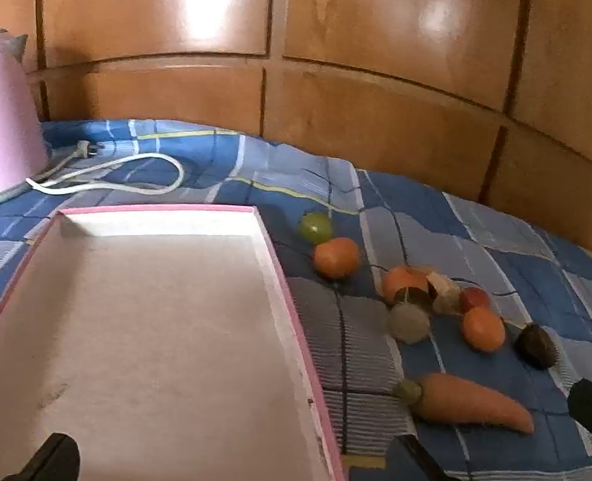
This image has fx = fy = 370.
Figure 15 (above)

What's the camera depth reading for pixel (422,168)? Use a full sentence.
Looking through the camera, pixel (422,168) is about 0.586 metres away.
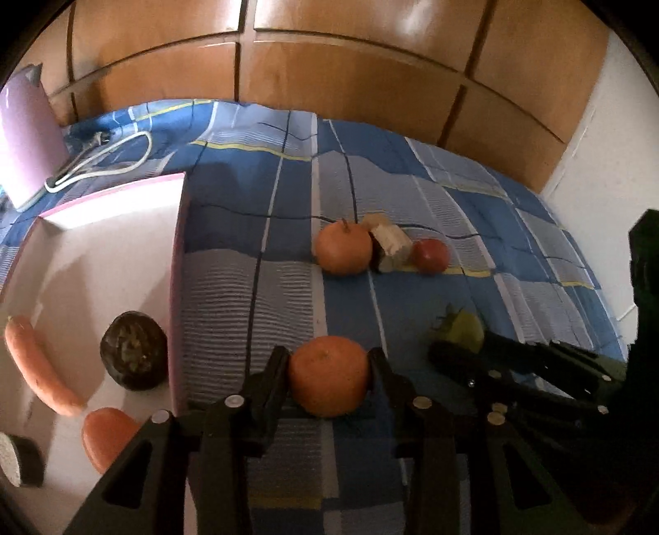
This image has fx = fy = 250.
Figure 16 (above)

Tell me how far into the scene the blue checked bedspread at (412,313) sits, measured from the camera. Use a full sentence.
The distance between the lens and the blue checked bedspread at (412,313) is 0.168 metres.
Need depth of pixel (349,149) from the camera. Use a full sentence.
Looking through the camera, pixel (349,149) is about 0.283 metres away.
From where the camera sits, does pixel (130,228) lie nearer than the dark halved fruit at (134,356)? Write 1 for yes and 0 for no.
0
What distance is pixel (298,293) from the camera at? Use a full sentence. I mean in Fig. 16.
Pixel (298,293) sits 0.161 metres from the camera.
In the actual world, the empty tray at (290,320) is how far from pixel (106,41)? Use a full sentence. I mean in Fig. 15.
Measured point to point, the empty tray at (290,320) and pixel (106,41) are 0.532 metres apart.
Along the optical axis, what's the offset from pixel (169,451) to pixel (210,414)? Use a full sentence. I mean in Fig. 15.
The additional distance from the camera to pixel (210,414), beyond pixel (169,451), is 0.025 metres.
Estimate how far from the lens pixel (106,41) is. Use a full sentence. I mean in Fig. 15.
The z-distance from the camera to pixel (106,41) is 0.470 metres.
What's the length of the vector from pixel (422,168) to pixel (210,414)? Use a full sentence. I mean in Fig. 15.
The distance of pixel (422,168) from pixel (210,414) is about 0.531 metres.
